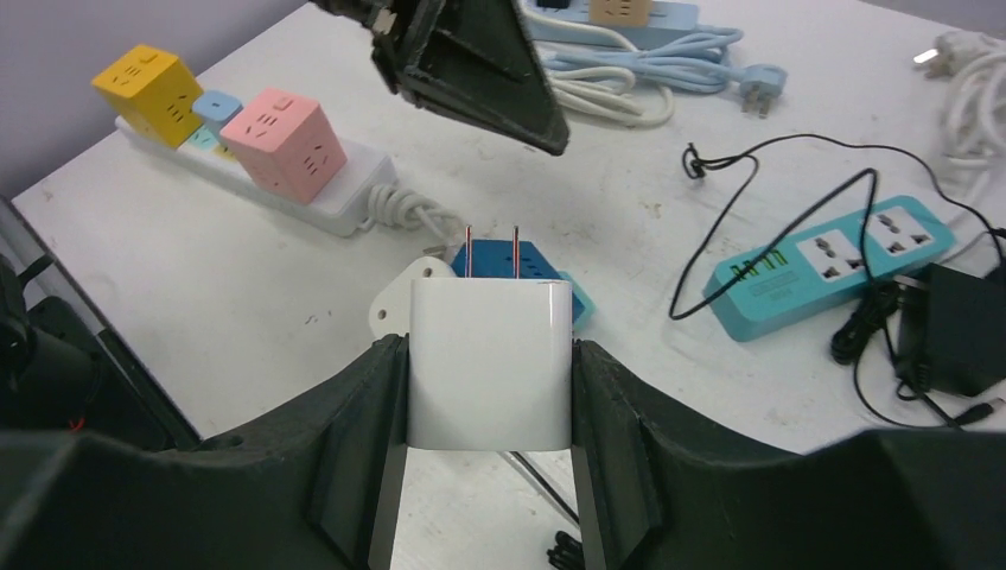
- Looking at the picture, what's the actual width of the white plug (meters)?
- 0.04 metres.
- Tell me the distance between the camera and the white plug.
1: 0.03 metres 2: 0.06 metres 3: 0.12 metres
- 3
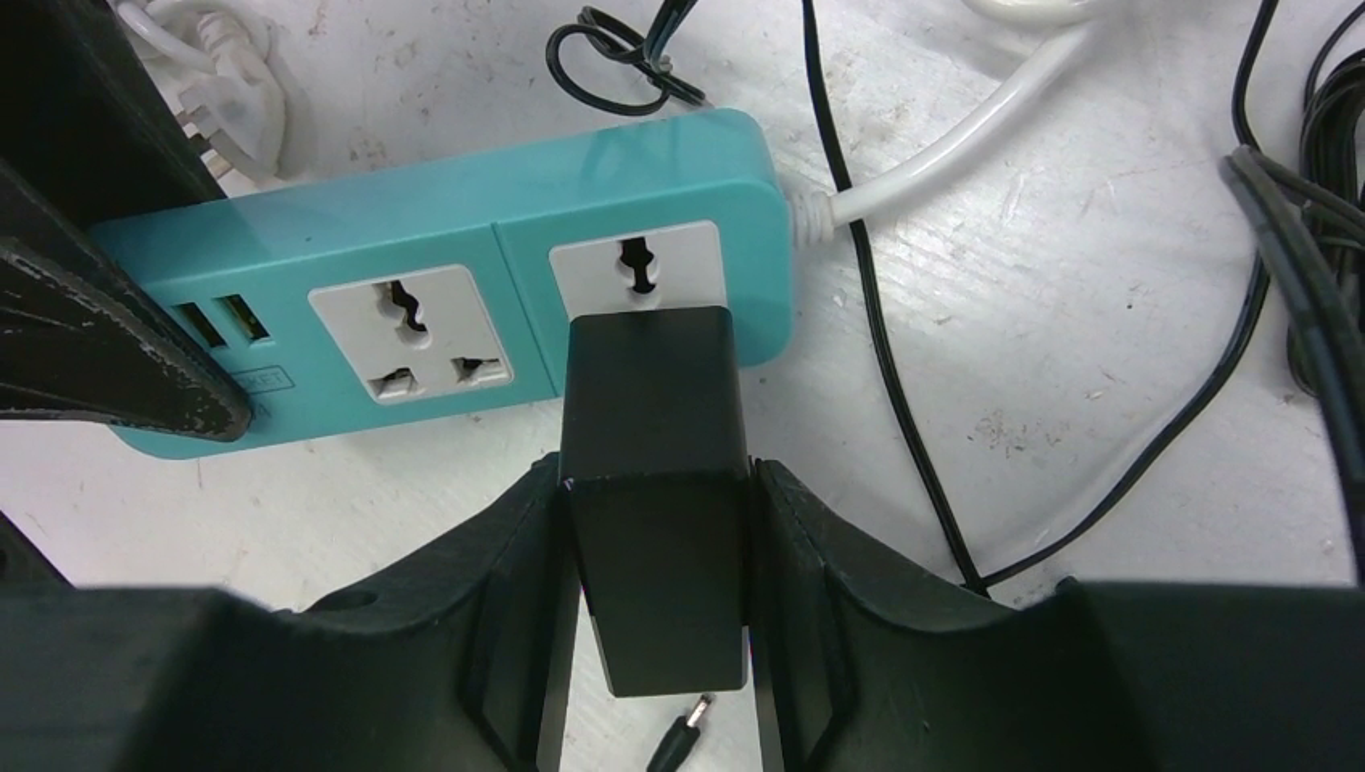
- Looking at the picture, what's the actual width of the plug?
1: 0.03 metres 2: 0.17 metres 3: 0.09 metres 4: 0.05 metres
- 1
- Tell me the distance between the camera and the small metal-tipped barrel connector.
1: 0.39 metres 2: 0.19 metres 3: 0.28 metres
- 2
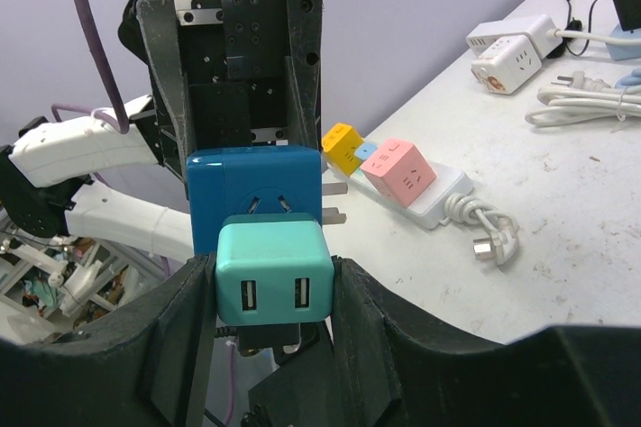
- Tell me the distance between the camera and the plug.
1: 0.08 metres 2: 0.13 metres
- 2
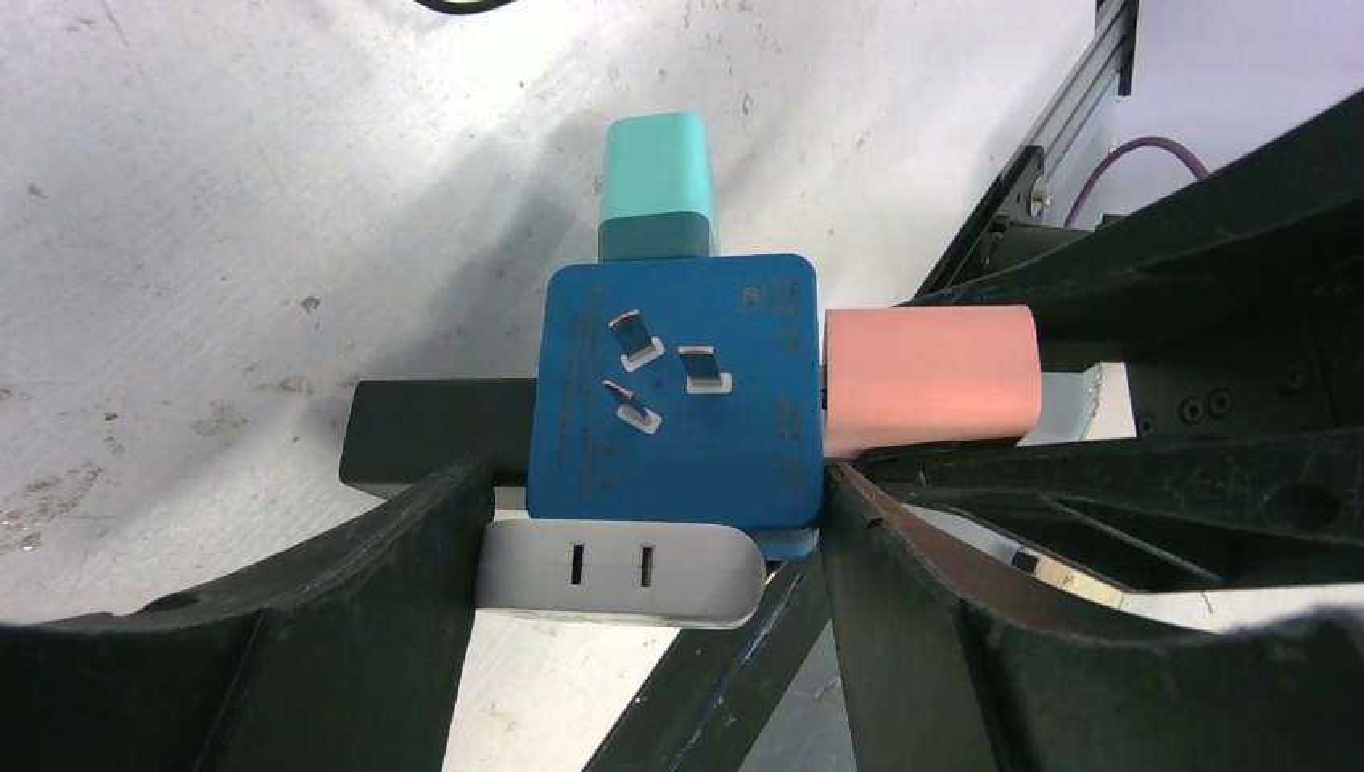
- Tell me the distance between the camera and the blue cube socket.
1: 0.21 metres 2: 0.14 metres
- 2
